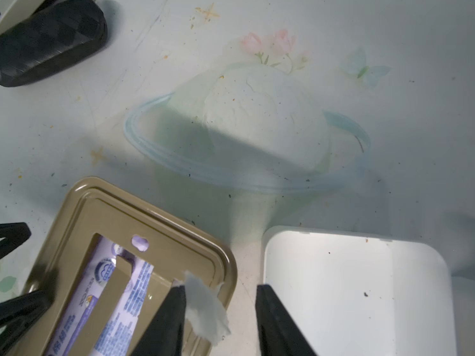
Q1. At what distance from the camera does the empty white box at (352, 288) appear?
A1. 20.5 cm.

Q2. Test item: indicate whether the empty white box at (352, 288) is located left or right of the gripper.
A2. Right.

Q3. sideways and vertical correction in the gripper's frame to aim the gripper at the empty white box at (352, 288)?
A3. Right by 13.1 cm, then down by 9.7 cm.

